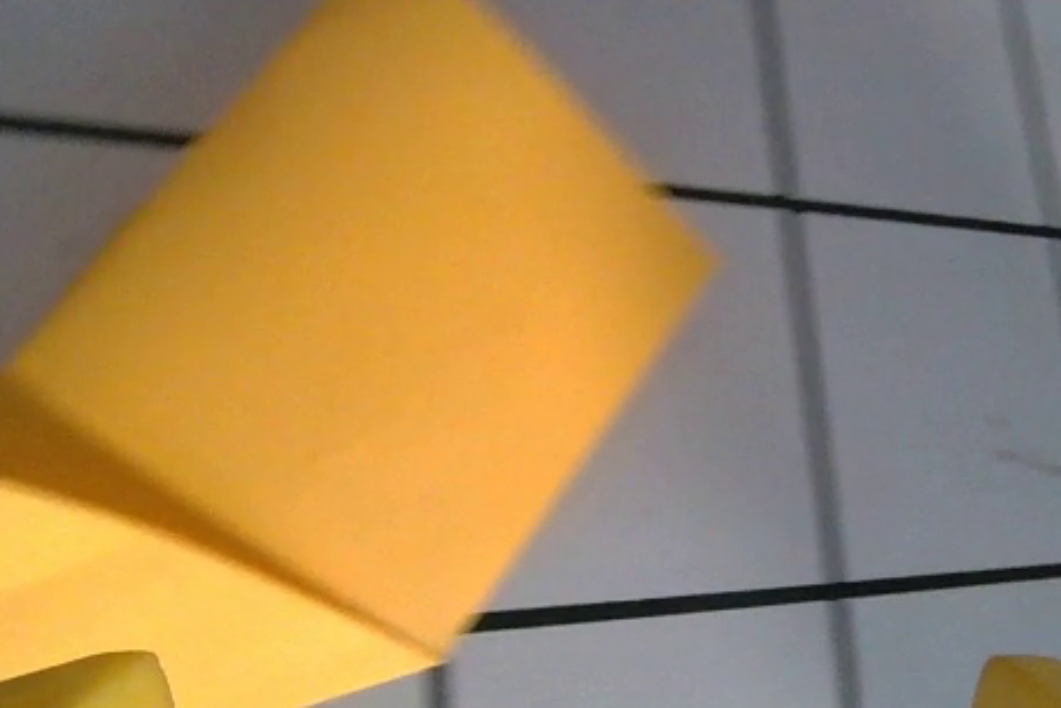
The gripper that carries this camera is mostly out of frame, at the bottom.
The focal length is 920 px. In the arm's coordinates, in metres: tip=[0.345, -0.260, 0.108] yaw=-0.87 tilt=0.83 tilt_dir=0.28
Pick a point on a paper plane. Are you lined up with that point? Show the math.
Paper plane: pixel (329, 336)
Where the gripper would land, going straight down: (372, 663)
Gap right in the picture ~ -0.015 m
Gap up in the picture ~ 0.056 m
Picture right, in the arm's axes = (cos(yaw), sin(yaw)) = (cos(-0.87), sin(-0.87)) = (0.645, -0.764)
Picture up, in the arm's axes = (-sin(yaw), cos(yaw)) = (0.764, 0.645)
Move = gap right * picture right + gap up * picture up = -0.015 * (0.645, -0.764) + 0.056 * (0.764, 0.645) = (0.033, 0.048) m
New position = tip + move = (0.345, -0.260) + (0.033, 0.048) = (0.378, -0.212) m
Length of the move = sqrt(0.033**2 + 0.048**2) = 0.058 m
Lined up (within 0.02 m)? 0.058 >= 0.02, so no
